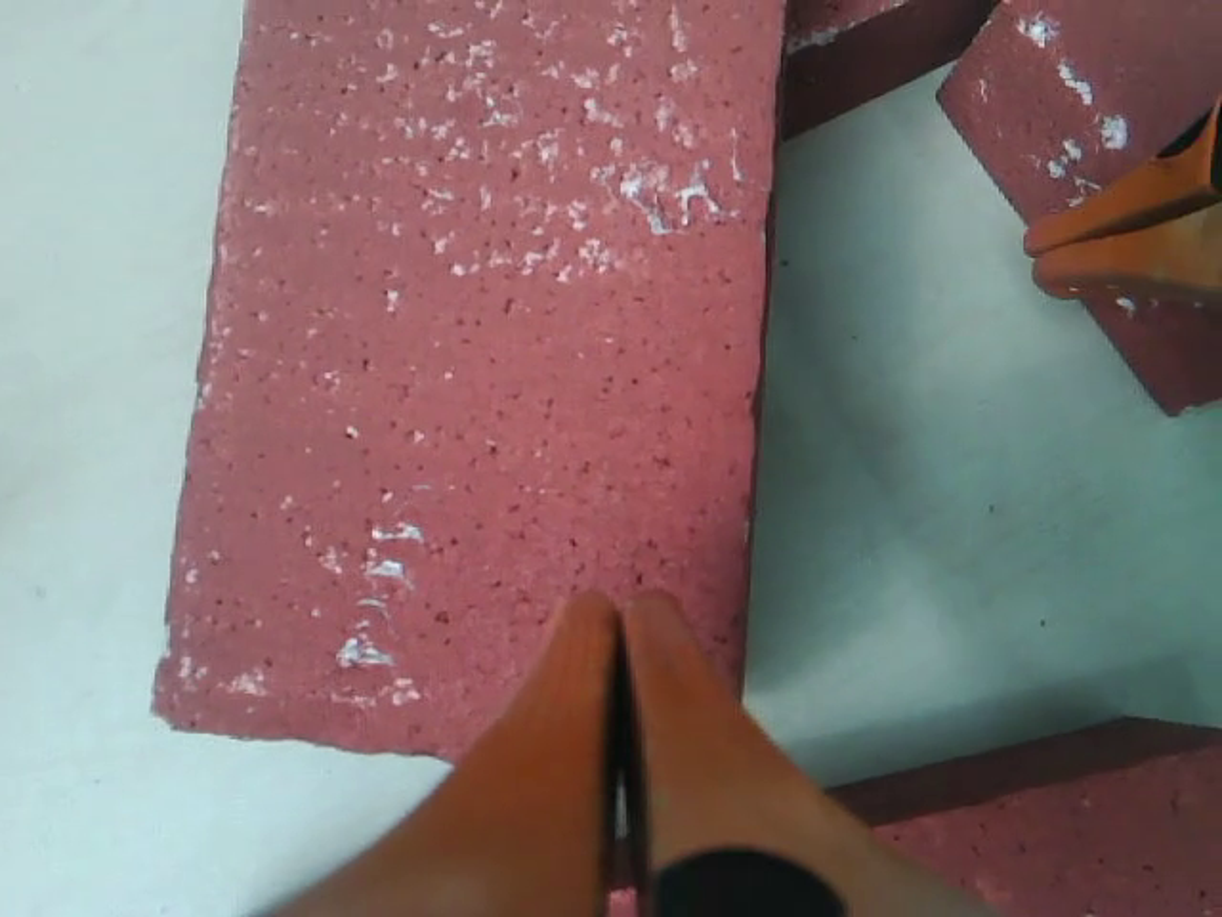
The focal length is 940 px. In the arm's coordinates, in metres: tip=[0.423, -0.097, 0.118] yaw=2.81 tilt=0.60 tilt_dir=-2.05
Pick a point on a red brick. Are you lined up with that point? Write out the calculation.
Red brick: pixel (854, 48)
Where the gripper would land if lowered straight down: (564, 650)
Error right in the picture ≈ 0.072 m
Error up in the picture ≈ 0.155 m
Picture right, in the arm's axes = (cos(yaw), sin(yaw)) = (cos(2.81), sin(2.81)) = (-0.946, 0.326)
Picture up, in the arm's axes = (-sin(yaw), cos(yaw)) = (-0.326, -0.946)
Move = error right × picture right + error up × picture up = 0.072 × (-0.946, 0.326) + 0.155 × (-0.326, -0.946) = (-0.119, -0.123) m
Goal = tip + move = (0.423, -0.097) + (-0.119, -0.123) = (0.304, -0.220) m
Length of the move = √((-0.119)² + (-0.123)²) = 0.171 m
Lined up (within 0.02 m)? 0.171 ≥ 0.02, so no
